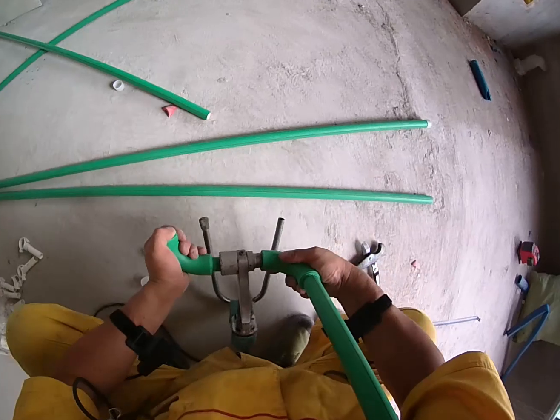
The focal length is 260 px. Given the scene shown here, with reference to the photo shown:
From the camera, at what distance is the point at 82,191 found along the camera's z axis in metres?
0.542

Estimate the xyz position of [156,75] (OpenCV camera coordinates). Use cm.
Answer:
(-32.0, -37.0, 58.2)

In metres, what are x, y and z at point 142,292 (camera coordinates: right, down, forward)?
(-0.191, 0.120, 0.321)

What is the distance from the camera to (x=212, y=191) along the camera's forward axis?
0.622 metres

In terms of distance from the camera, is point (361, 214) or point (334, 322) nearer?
point (334, 322)

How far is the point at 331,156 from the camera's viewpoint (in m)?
0.674

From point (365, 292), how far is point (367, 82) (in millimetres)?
622

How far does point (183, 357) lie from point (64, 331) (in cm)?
36.3

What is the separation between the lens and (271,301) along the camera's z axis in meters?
0.639

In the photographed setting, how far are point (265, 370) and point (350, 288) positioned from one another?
0.175 metres

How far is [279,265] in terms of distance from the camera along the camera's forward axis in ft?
1.376

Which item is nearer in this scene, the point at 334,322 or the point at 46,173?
the point at 334,322

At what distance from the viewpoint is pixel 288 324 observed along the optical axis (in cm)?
63.7

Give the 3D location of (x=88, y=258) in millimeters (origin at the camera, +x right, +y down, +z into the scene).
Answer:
(-502, 134, 551)

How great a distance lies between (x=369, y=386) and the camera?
0.629 ft

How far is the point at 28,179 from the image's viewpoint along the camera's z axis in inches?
19.77

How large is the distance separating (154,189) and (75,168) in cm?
25.0

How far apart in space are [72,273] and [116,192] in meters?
0.278

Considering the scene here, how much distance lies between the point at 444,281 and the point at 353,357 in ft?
2.401

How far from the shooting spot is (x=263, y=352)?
0.578 meters
